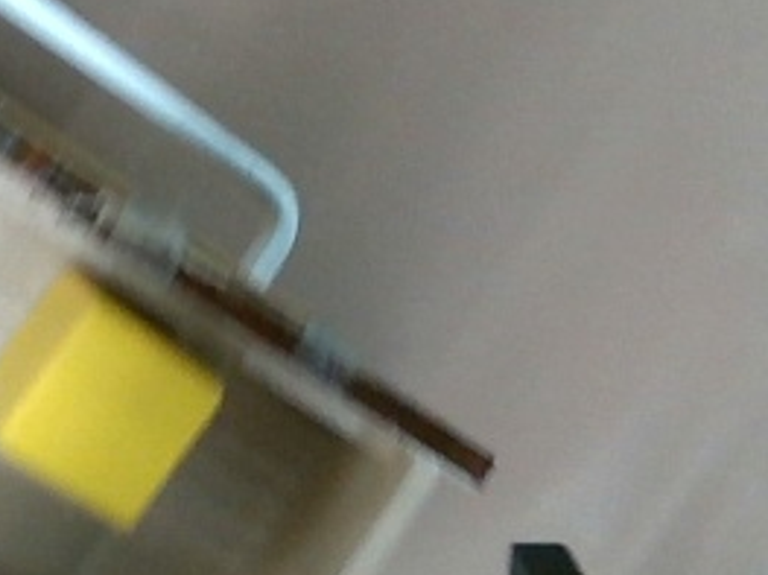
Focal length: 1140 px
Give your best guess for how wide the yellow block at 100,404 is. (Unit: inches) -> About 2.5 in.
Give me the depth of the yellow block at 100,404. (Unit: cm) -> About 33.5 cm.
